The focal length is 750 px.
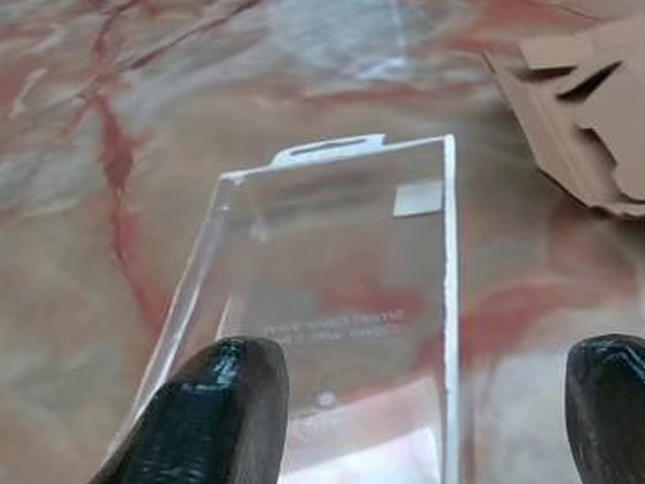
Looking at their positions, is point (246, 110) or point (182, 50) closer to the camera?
point (246, 110)

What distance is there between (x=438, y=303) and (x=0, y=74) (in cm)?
47.4

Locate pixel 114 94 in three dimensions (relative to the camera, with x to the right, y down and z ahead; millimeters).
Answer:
(-133, -93, 495)

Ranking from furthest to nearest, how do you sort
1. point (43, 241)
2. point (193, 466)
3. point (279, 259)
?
1. point (43, 241)
2. point (279, 259)
3. point (193, 466)

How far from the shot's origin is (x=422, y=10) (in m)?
0.461

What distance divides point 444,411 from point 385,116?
18.7cm

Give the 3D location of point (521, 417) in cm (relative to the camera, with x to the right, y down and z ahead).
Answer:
(5.7, 5.0, 20.7)

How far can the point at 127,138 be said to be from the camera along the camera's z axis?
0.436 m

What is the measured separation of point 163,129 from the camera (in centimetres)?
43.1

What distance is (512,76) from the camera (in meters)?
0.353

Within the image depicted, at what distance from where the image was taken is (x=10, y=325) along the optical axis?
0.321m

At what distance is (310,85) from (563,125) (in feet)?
0.515

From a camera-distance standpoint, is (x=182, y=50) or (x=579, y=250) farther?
(x=182, y=50)

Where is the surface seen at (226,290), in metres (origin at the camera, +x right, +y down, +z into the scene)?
(-0.038, 0.020, 0.295)

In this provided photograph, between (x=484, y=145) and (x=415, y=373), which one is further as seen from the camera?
(x=484, y=145)

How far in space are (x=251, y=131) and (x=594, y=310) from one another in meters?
0.221

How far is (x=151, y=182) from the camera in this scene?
386mm

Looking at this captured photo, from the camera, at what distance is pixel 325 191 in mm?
326

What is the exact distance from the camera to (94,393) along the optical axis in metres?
0.270

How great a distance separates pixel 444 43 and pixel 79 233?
217mm

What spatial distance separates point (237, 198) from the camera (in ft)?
1.084

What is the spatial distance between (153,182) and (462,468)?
0.791 ft

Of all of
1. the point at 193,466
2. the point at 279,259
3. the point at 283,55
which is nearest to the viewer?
the point at 193,466
